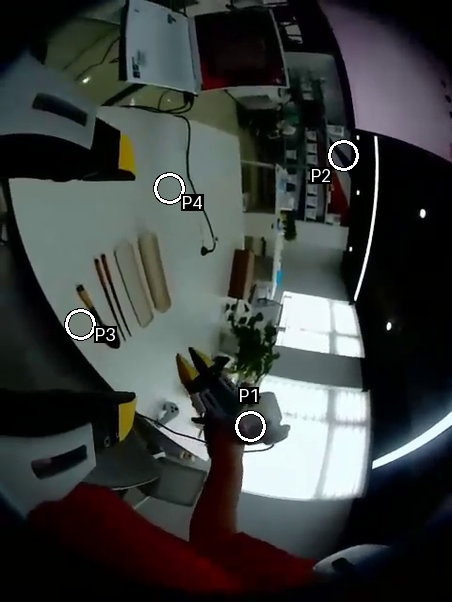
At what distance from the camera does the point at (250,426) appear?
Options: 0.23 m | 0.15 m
0.23 m

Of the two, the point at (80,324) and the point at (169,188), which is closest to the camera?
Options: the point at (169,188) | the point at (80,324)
the point at (80,324)

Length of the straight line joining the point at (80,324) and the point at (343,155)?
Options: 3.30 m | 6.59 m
6.59 m

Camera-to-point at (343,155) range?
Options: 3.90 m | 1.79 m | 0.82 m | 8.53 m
3.90 m

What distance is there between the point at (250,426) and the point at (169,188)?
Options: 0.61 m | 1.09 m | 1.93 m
0.61 m

